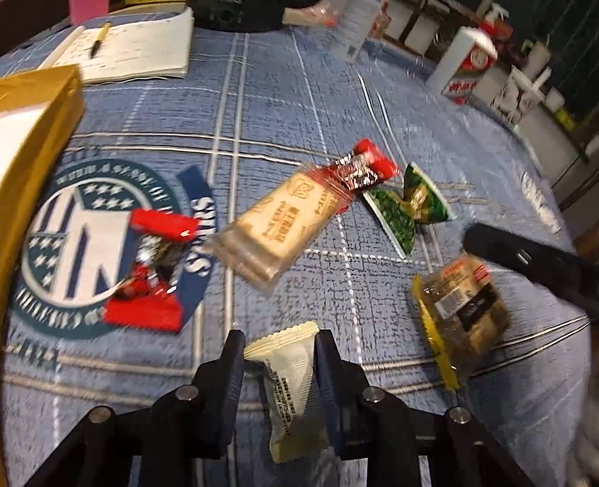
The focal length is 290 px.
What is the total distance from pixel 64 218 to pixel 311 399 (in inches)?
6.47

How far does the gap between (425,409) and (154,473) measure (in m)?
0.15

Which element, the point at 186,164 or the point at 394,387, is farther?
the point at 186,164

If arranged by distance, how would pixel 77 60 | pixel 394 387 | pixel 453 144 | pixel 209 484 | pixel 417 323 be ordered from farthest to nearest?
pixel 453 144 → pixel 77 60 → pixel 417 323 → pixel 394 387 → pixel 209 484

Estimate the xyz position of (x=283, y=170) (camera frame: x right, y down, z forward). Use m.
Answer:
(-0.011, -0.051, 0.199)

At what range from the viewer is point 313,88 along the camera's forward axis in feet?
0.92

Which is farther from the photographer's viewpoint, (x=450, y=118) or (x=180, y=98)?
(x=450, y=118)

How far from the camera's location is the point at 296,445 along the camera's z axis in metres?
0.09

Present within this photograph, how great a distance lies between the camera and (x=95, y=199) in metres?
0.14

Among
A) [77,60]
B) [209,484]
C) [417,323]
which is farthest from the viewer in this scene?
[77,60]

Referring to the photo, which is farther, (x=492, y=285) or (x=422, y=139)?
(x=422, y=139)

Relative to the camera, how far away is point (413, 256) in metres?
0.20

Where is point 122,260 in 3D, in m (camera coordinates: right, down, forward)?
(-0.092, 0.007, 0.131)

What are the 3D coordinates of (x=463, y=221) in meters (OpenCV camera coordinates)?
(0.155, -0.023, 0.243)

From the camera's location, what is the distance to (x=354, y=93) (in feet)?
0.99

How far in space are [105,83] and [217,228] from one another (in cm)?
19.9

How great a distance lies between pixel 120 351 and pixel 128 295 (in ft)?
0.09

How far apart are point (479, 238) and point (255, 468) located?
0.514 ft

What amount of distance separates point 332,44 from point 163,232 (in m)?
0.37

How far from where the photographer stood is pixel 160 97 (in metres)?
0.20

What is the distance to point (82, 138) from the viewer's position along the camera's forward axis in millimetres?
161

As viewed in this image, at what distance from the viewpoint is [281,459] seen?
0.304 ft

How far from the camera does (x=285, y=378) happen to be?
0.11 m
